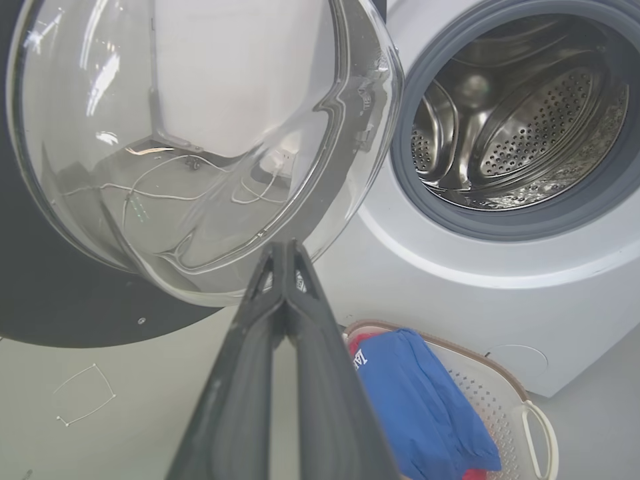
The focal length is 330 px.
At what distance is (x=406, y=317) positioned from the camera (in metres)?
0.663

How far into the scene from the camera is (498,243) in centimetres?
55.5

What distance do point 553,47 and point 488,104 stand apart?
15.7 centimetres

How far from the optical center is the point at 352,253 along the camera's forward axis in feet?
1.997

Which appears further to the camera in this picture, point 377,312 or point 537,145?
point 537,145

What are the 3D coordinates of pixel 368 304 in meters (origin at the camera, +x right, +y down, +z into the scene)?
(0.094, 0.128, 0.668)

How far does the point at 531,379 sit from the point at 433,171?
521 mm

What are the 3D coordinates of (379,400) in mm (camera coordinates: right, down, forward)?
(88, 241, 505)

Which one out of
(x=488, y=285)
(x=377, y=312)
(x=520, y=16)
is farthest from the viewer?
(x=377, y=312)

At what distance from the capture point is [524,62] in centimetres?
72.5

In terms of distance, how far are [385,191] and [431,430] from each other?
1.199 feet

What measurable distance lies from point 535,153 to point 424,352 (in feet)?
1.967

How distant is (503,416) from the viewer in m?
0.549

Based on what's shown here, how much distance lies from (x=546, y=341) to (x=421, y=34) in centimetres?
55.9

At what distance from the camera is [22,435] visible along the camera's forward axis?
1.475 feet

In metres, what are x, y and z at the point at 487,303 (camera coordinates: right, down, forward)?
(0.289, 0.111, 0.600)

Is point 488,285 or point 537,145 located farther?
point 537,145

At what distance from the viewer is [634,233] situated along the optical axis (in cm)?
49.6

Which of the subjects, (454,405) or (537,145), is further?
(537,145)

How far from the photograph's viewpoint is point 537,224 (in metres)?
0.526

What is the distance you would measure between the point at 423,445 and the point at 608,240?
407mm

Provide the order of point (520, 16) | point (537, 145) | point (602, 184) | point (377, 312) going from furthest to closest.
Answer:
point (537, 145) > point (377, 312) > point (602, 184) > point (520, 16)

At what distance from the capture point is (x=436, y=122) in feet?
2.714
